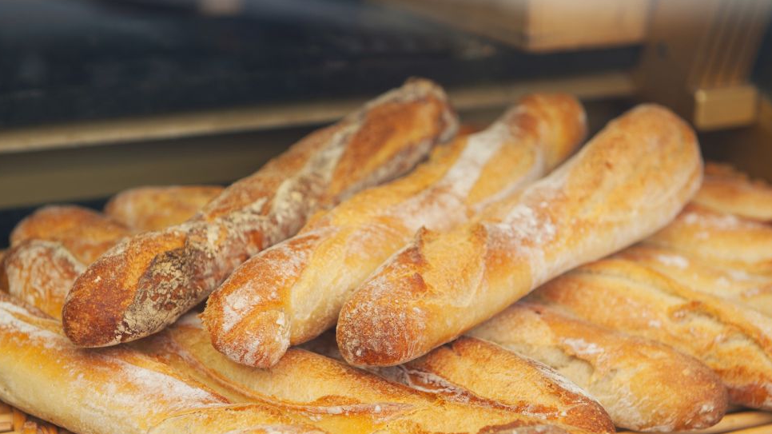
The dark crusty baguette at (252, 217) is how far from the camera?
95.3 cm
